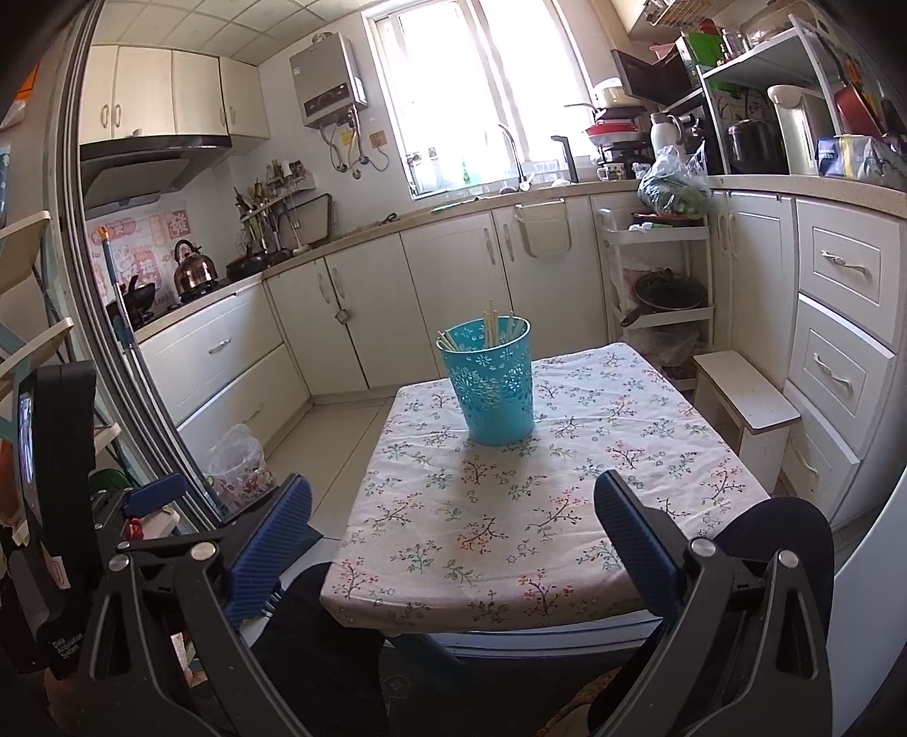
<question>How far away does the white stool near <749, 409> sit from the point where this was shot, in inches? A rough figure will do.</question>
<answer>22</answer>
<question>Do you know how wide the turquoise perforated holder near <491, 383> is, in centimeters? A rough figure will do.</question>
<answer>10</answer>
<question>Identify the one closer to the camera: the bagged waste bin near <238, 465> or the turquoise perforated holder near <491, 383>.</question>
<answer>turquoise perforated holder</answer>
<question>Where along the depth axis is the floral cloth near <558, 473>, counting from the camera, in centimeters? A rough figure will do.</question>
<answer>39</answer>
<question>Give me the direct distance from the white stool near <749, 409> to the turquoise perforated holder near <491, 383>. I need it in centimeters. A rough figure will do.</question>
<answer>63</answer>
